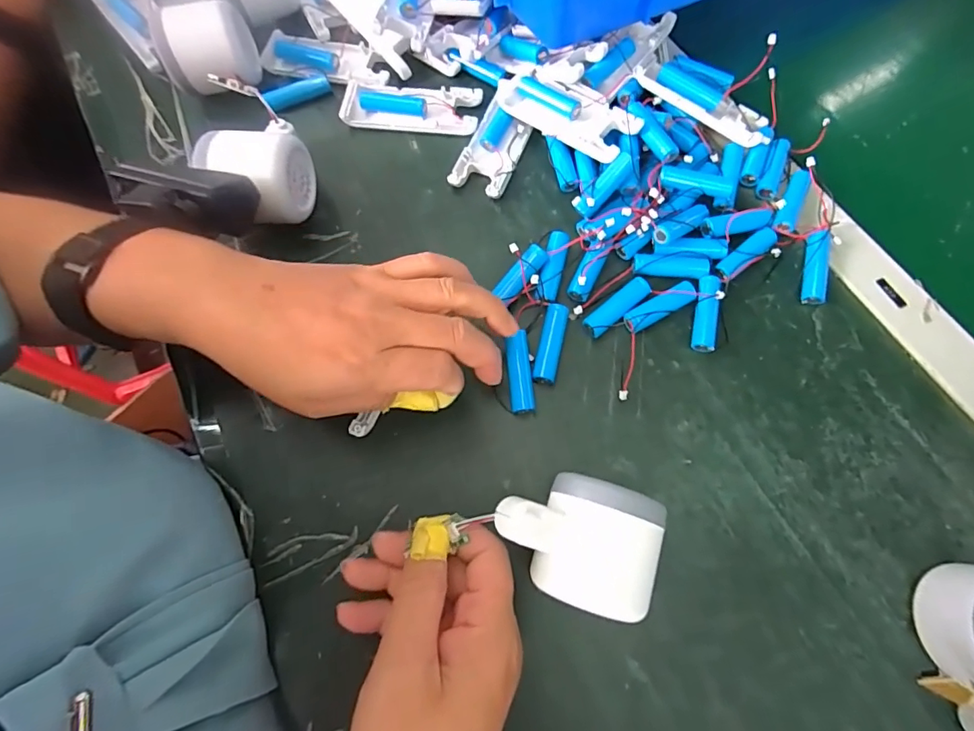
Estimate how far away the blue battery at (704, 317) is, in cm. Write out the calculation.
Edges: (712, 273), (702, 352)
True size ≈ 5.1 cm
Size in pixels = √((712 - 702)² + (352 - 273)²) = 80 px
Focal length ≈ 490 px
Depth = focal length · true size / size in pixels = 490 · 5.1 / 80 = 31.2 cm
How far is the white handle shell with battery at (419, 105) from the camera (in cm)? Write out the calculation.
Edges: (339, 110), (476, 117)
True size ≈ 10.8 cm
Size in pixels = √((476 - 339)² + (117 - 110)²) = 137 px
Depth = focal length · true size / size in pixels = 490 · 10.8 / 137 = 38.6 cm
